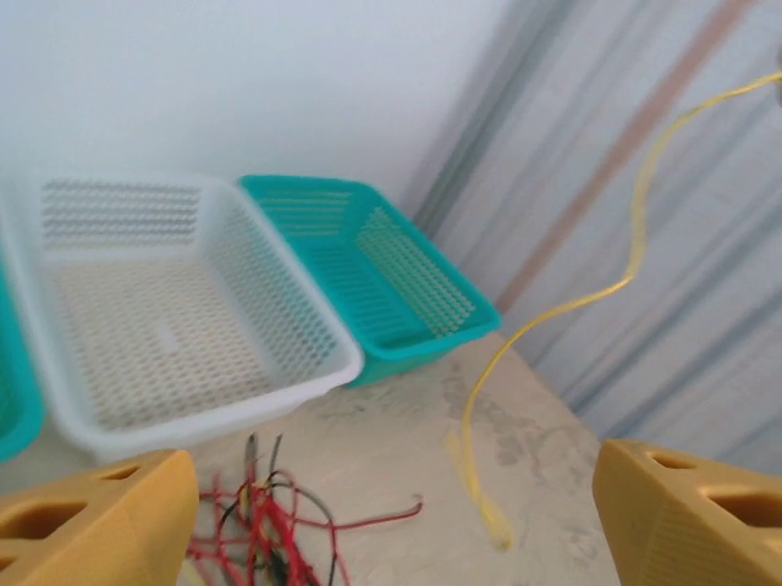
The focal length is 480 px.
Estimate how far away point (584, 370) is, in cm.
81.4
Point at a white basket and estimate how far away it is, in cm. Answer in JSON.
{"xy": [180, 329], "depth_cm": 52.7}
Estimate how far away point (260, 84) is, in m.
0.661
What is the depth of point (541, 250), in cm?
84.9
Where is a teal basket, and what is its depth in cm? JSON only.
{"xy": [408, 305], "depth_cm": 75.5}
